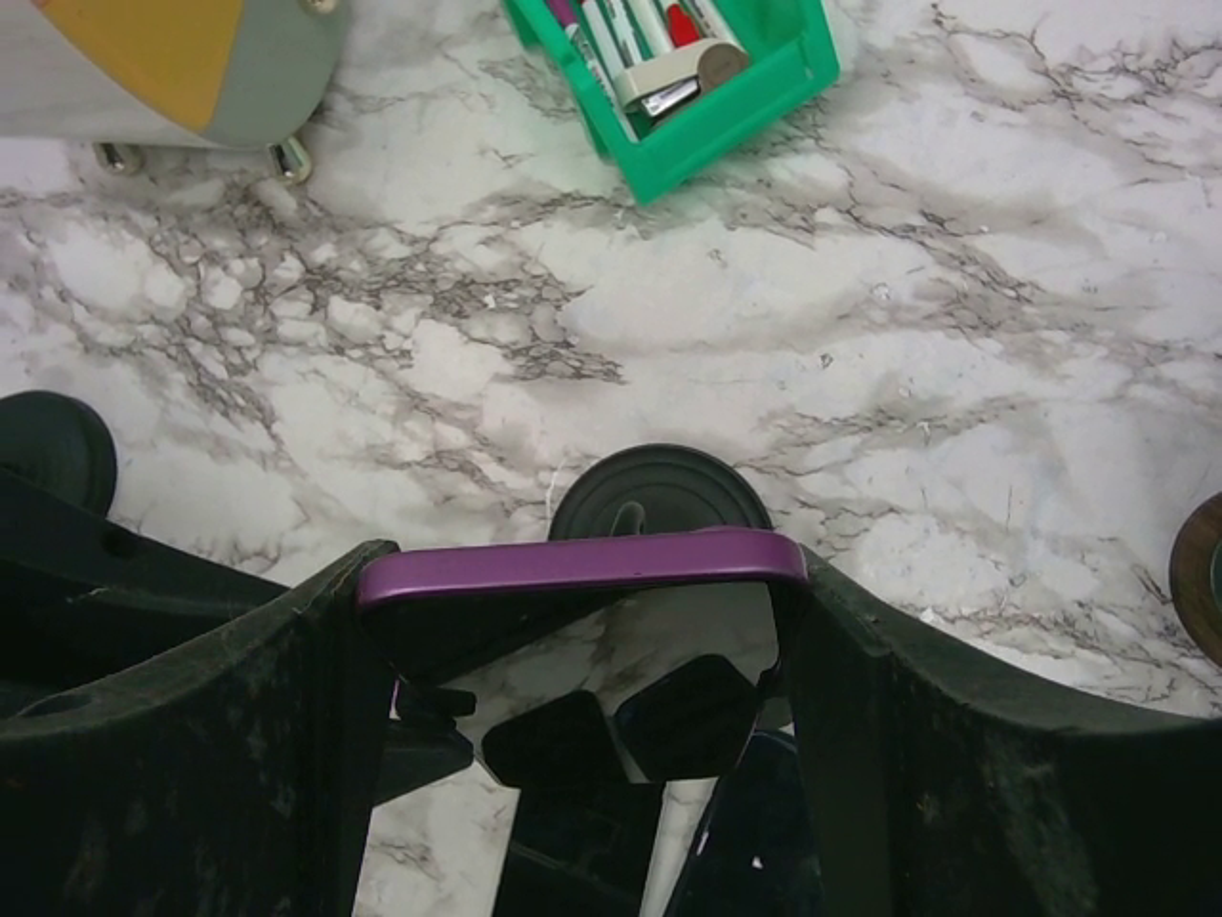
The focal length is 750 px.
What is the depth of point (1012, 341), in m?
0.36
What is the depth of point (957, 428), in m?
0.36
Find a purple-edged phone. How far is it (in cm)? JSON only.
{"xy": [617, 660], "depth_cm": 12.6}
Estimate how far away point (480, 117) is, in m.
0.44
